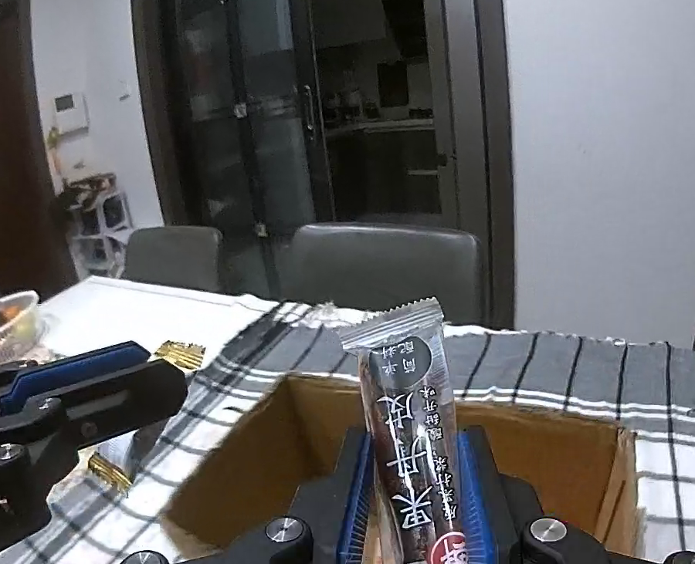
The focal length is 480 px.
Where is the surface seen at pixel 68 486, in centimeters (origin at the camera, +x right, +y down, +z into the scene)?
(-33.6, 22.8, 45.1)

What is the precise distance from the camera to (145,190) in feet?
6.90

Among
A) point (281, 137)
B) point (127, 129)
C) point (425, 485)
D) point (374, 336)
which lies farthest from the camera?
point (127, 129)

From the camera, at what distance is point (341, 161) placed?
3.68 m

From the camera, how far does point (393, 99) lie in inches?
144.54

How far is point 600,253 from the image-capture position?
1223 mm

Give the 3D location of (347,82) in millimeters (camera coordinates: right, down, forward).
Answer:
(-35, -1667, 3754)

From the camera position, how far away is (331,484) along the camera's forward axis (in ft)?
0.31

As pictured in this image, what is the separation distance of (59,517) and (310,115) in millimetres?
1491

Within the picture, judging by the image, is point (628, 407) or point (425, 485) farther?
point (628, 407)

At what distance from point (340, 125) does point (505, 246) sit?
105.17 inches

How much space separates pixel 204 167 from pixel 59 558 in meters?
1.88

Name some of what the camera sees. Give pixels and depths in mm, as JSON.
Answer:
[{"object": "long dark snack stick packet", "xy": [415, 475], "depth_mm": 108}]

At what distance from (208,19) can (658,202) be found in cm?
177.7

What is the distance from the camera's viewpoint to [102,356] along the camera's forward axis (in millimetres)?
151

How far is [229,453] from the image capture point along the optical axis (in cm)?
27.6

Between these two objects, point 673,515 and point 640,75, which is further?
point 640,75

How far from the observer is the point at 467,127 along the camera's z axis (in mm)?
1432
